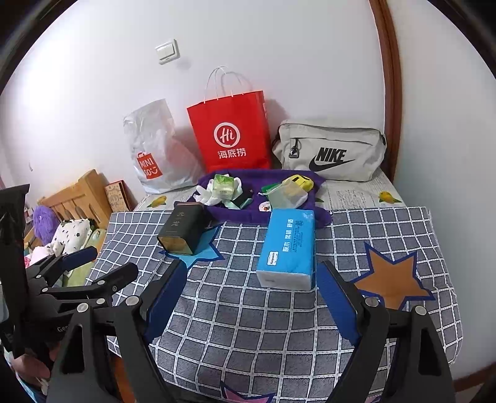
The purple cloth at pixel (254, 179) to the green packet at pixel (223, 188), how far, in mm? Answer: 145 millimeters
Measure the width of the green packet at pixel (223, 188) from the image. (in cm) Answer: 6 centimeters
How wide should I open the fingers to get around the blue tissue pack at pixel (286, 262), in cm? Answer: 9 centimeters
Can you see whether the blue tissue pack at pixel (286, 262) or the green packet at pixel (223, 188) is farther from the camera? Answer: the green packet
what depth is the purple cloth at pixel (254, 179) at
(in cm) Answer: 60 centimeters
